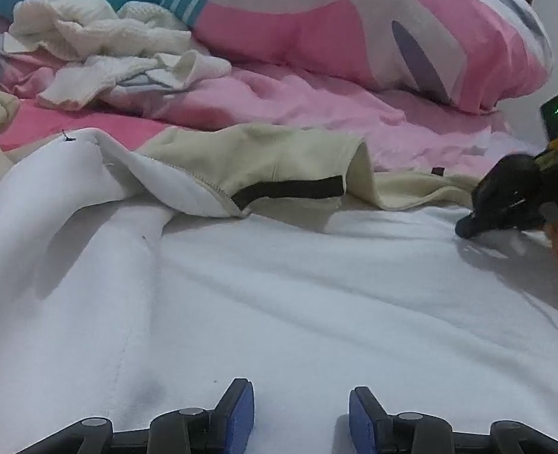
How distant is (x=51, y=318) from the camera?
5.17 inches

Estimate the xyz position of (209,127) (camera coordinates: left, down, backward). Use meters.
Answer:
(0.083, -0.121, -0.524)

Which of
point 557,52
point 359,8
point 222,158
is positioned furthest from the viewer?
point 557,52

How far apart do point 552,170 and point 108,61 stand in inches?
20.40

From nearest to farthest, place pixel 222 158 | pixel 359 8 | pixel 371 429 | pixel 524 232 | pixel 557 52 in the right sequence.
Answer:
pixel 371 429 < pixel 222 158 < pixel 524 232 < pixel 359 8 < pixel 557 52

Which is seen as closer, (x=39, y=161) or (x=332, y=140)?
(x=39, y=161)

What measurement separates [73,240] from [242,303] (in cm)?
8.4

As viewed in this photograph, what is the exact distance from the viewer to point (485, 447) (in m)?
0.083

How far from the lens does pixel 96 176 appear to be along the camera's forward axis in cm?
18.8

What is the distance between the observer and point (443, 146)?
0.624 m

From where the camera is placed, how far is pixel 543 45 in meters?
0.703

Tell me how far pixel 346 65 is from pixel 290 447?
67.4 centimetres

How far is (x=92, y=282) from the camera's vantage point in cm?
15.4

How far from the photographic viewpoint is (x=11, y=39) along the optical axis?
52.2cm

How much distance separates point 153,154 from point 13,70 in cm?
37.2

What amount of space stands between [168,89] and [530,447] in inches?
21.03

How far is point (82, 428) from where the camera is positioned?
0.281 feet

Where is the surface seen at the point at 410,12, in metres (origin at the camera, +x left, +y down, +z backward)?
(-0.199, -0.347, -0.625)

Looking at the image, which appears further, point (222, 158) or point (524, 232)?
point (524, 232)

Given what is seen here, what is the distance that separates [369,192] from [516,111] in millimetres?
1931

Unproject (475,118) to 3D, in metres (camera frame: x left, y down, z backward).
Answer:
(-0.361, -0.212, -0.758)

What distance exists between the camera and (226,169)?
33.6cm

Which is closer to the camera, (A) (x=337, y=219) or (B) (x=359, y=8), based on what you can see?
(A) (x=337, y=219)
